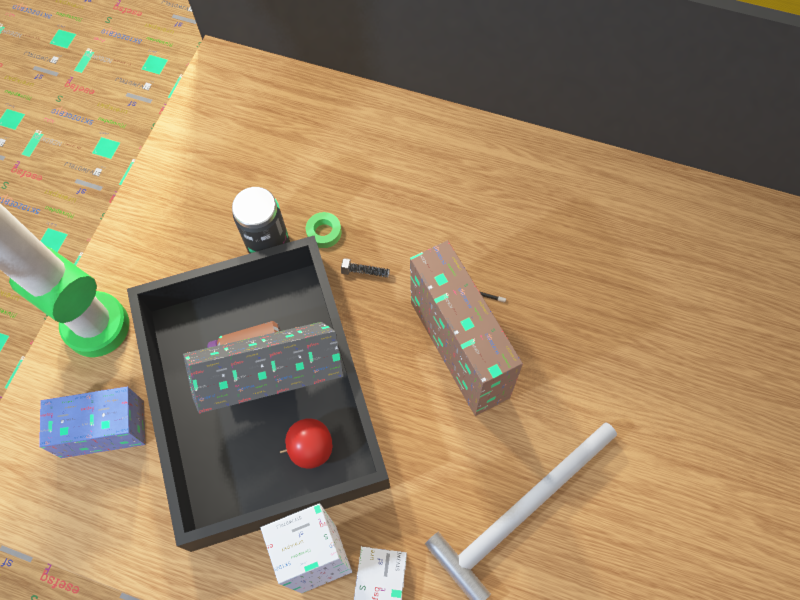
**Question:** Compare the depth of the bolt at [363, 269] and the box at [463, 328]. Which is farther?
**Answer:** bolt

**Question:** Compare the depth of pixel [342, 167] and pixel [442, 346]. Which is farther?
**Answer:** pixel [342, 167]

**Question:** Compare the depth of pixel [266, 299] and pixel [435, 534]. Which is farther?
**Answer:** pixel [266, 299]

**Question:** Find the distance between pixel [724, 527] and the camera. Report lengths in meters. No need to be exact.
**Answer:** 1.1

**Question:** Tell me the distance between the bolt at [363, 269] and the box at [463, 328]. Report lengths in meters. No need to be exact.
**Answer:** 0.3

